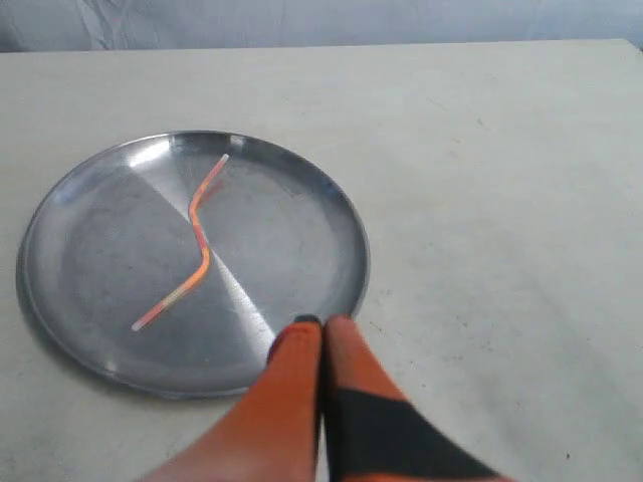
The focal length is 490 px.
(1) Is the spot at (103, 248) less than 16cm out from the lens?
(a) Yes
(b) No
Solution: b
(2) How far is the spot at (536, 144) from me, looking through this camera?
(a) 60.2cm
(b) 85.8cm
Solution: a
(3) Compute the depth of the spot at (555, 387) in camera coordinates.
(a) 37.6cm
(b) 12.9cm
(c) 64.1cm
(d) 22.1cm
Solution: a
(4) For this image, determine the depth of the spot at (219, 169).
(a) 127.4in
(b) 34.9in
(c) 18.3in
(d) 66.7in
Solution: c
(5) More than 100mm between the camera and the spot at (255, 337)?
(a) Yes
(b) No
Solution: a
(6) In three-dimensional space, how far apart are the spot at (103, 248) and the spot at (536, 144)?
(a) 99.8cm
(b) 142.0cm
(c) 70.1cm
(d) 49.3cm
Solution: d
